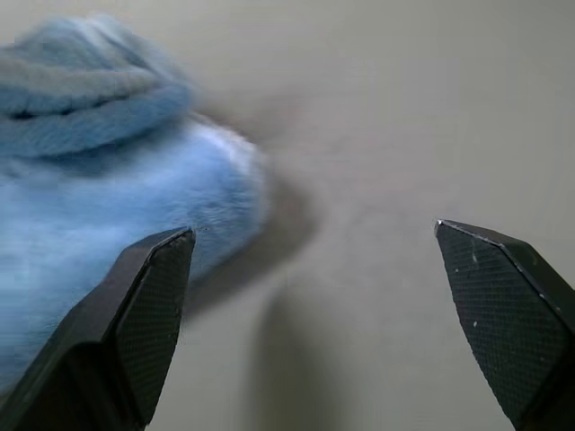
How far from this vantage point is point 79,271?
10.0 centimetres

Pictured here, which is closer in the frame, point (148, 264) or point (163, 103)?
point (148, 264)

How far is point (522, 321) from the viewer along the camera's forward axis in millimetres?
64

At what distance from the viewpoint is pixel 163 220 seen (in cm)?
11.2

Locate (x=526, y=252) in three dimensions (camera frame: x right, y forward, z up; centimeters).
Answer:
(4.7, 6.9, -0.7)

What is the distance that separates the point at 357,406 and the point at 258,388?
0.087 ft

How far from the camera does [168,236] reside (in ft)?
0.270

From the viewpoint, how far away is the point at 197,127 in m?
0.129

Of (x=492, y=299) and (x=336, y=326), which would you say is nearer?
(x=492, y=299)

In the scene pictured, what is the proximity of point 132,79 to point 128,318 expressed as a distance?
3.72 inches

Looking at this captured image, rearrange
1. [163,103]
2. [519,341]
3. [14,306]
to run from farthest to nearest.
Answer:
[163,103]
[14,306]
[519,341]

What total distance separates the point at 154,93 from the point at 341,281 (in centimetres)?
9.4

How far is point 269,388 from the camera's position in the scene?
0.096 m

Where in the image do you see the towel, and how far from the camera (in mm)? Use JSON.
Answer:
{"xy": [82, 206], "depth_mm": 110}

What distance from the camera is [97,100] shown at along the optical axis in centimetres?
11.0

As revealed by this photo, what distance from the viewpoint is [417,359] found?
9.0cm

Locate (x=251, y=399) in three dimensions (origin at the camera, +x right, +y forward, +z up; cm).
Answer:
(-0.9, 9.4, -4.9)
